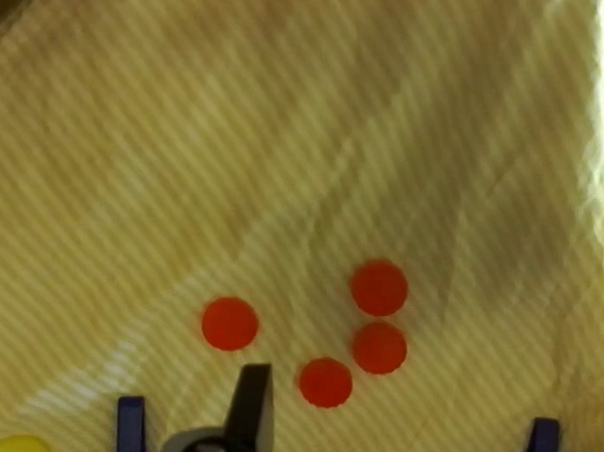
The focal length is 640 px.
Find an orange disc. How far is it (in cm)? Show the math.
Position in the image: (381, 341)
Endpoints: (351, 348), (406, 348)
Apparent size = 406 - 351 = 55 px
True size ~ 3.3 cm
Depth = focal length * true size / apparent size = 640 * 3.3 / 55 = 38.4 cm
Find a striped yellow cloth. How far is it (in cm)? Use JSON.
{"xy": [198, 142], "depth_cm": 32.8}
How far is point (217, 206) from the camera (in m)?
0.340
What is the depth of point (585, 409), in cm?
38.7
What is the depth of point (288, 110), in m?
0.323
